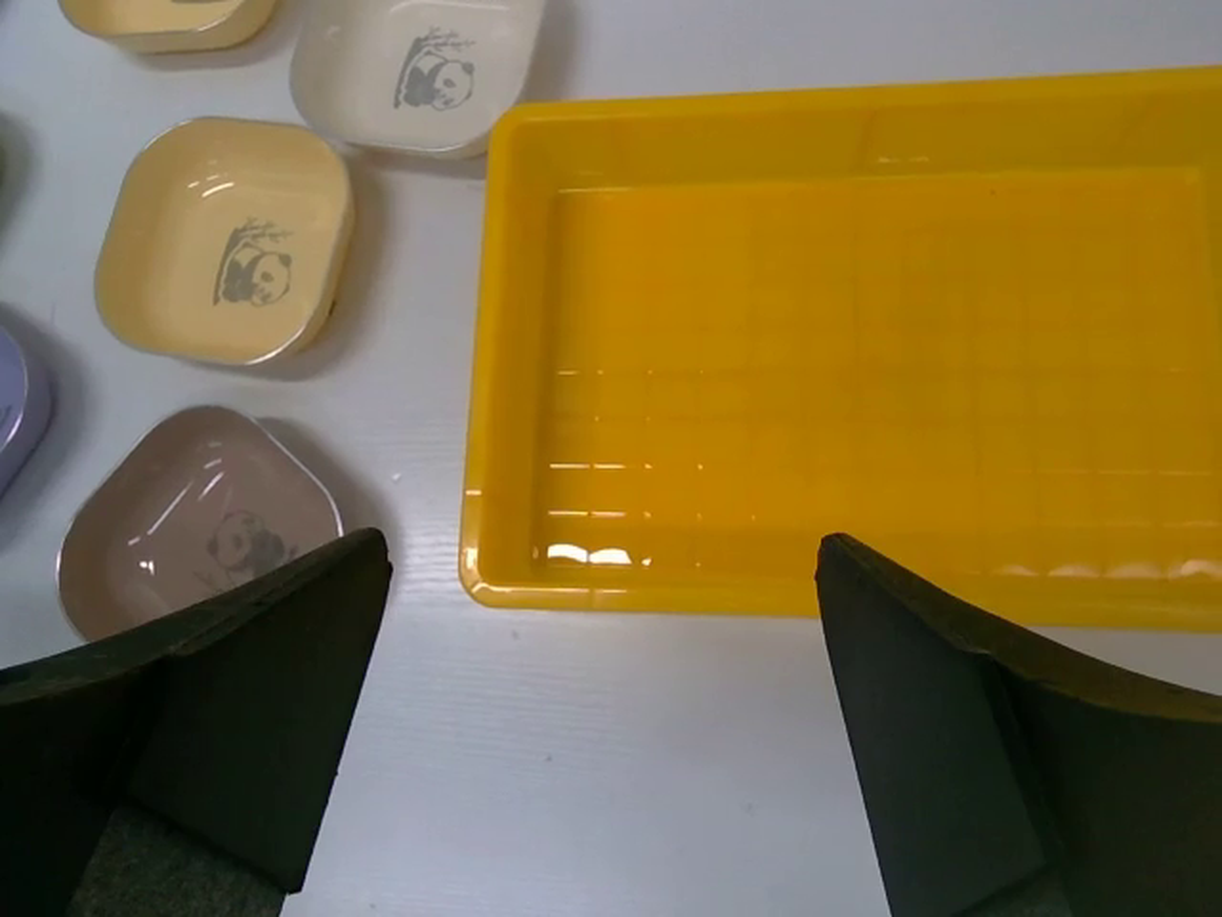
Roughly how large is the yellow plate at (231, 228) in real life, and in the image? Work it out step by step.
Actual size ~ 14.0 cm
Edges: (202, 359), (249, 123)
Apparent size = sqrt((249 - 202)**2 + (359 - 123)**2) = 241 px
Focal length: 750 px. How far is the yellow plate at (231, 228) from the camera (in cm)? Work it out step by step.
Distance = focal length * actual size / apparent size = 750 * 14.0 / 241 = 43.6 cm
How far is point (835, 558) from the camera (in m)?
0.137
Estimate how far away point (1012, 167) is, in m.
0.386
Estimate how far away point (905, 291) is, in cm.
38.8
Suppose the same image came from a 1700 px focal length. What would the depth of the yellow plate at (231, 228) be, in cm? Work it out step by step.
Distance = focal length * actual size / apparent size = 1700 * 14.0 / 241 = 98.8 cm
